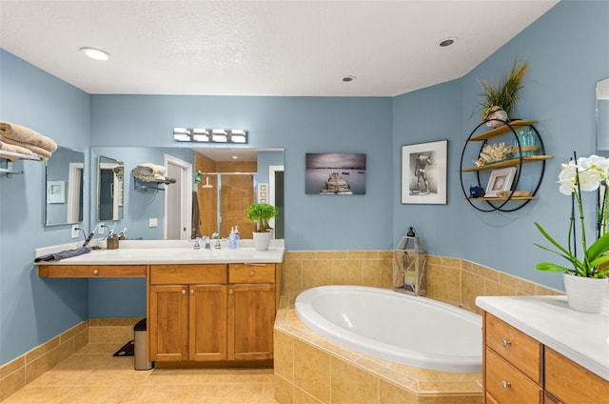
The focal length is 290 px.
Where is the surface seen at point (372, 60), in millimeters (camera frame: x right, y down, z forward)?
(513, -1064, 2162)

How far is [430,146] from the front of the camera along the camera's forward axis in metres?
2.64

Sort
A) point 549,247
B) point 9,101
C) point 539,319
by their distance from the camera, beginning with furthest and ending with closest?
point 9,101, point 549,247, point 539,319

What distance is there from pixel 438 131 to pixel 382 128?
523 mm

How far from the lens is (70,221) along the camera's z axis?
2578 millimetres

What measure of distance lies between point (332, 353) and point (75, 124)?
294 centimetres

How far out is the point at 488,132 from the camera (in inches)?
77.0

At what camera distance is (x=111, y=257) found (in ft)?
7.55

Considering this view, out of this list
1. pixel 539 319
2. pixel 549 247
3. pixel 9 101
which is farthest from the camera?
pixel 9 101

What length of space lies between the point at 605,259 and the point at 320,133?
7.38 feet

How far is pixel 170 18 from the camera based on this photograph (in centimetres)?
168

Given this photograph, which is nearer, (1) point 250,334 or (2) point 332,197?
(1) point 250,334

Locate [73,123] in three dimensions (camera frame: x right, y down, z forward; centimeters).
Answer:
(-211, -72, 262)

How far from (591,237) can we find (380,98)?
79.6 inches

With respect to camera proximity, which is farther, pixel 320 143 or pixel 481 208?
pixel 320 143

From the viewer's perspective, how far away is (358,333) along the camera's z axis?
2.45 meters

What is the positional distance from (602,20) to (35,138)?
131 inches

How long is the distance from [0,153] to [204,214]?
146cm

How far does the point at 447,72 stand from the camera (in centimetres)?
238

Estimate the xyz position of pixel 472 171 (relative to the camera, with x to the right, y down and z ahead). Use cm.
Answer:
(125, -23, 214)

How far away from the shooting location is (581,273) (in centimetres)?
113

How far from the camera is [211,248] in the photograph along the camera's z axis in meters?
2.82
